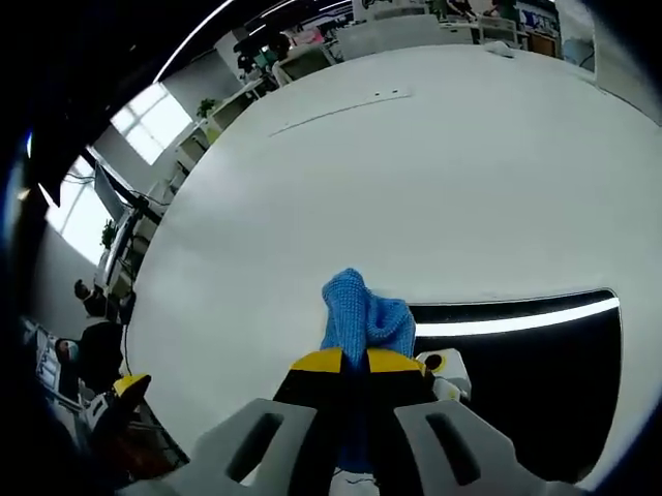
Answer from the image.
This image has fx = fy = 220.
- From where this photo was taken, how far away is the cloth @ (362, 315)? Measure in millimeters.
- 110mm
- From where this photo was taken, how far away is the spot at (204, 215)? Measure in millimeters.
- 353mm
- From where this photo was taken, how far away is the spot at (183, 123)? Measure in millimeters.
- 3364mm
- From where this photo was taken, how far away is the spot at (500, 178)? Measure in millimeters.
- 159mm
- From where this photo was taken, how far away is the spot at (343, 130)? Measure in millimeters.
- 303mm
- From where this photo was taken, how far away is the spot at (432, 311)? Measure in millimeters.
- 127mm
